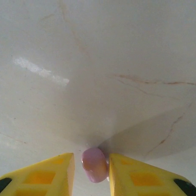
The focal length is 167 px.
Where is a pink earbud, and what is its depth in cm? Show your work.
Position in the image: (94, 165)
Edge pixels: (92, 148), (98, 182)
Apparent size = √((98 - 92)² + (182 - 148)²) = 35 px
Physical size ≈ 1.9 cm
Depth = focal length × physical size / apparent size = 167 × 1.9 / 35 = 9.1 cm
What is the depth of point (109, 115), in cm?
8.7
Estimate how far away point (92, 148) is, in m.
0.100
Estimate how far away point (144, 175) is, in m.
0.070
